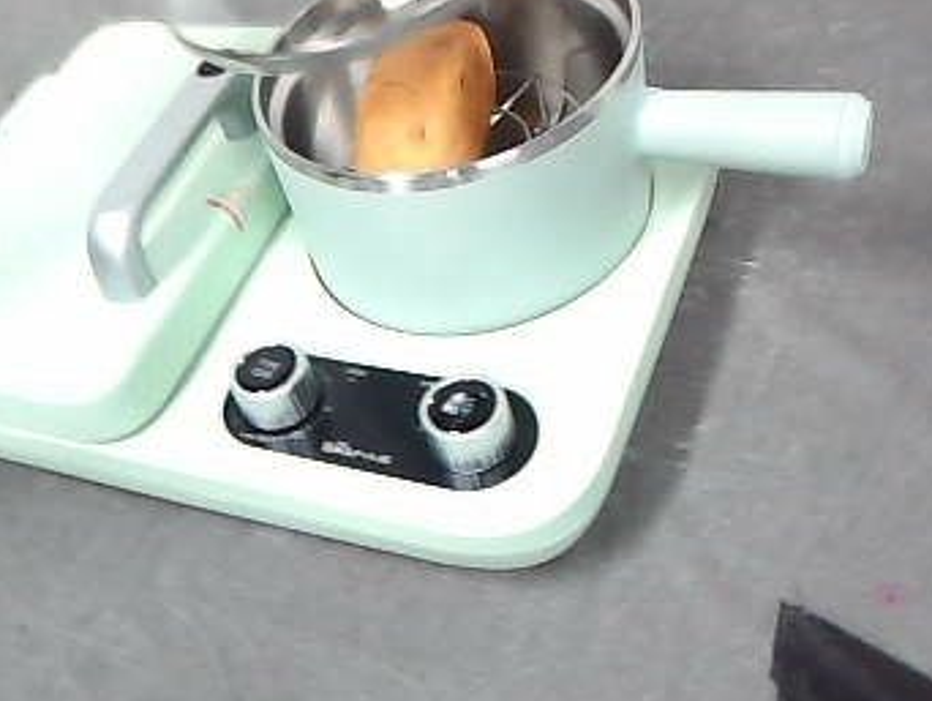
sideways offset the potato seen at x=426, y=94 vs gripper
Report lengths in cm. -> About 4.4 centimetres right.
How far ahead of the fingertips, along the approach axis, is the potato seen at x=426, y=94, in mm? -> That'd be 390 millimetres.
